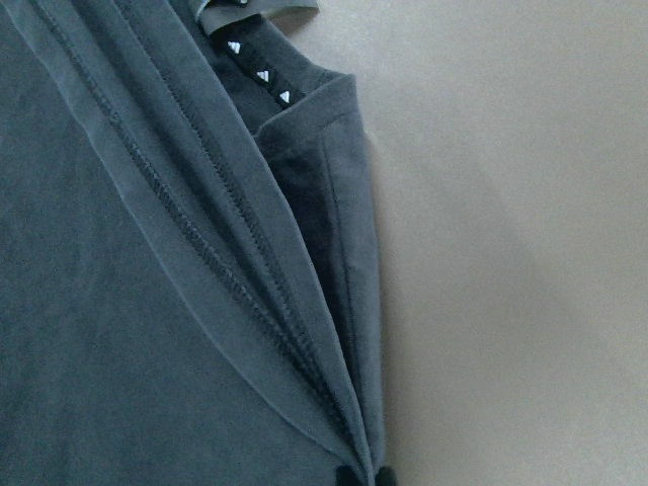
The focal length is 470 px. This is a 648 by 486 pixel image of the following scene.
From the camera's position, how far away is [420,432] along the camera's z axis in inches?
8.14

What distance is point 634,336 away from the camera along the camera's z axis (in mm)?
196

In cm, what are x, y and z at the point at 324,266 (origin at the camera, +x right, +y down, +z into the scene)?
(0.0, 1.0, 19.1)

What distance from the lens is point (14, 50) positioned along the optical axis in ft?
0.80

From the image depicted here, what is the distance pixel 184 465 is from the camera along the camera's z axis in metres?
0.21

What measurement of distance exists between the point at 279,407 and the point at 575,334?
129mm

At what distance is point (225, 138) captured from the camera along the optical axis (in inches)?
7.79

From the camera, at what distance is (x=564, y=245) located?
20.3cm

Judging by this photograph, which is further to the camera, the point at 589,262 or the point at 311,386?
the point at 589,262

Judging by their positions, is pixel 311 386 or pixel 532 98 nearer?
pixel 311 386

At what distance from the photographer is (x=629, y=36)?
0.668 ft

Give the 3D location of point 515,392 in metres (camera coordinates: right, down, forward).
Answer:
(0.082, 0.065, 0.202)

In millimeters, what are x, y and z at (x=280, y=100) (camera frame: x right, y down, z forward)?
(-21, -66, 220)

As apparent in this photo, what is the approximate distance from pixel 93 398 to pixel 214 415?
65mm

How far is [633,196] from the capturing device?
7.86 inches

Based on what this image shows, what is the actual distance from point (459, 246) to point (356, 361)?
0.07 meters

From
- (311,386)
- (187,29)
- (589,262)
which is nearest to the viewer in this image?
(311,386)

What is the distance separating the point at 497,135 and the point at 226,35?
137mm

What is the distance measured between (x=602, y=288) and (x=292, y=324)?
0.437 feet

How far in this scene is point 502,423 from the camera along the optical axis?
20.2 centimetres

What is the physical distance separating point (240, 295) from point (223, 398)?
0.05 metres

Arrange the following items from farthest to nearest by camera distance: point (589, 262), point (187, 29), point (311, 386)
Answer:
point (187, 29), point (589, 262), point (311, 386)

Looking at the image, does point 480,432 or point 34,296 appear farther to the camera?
point 34,296
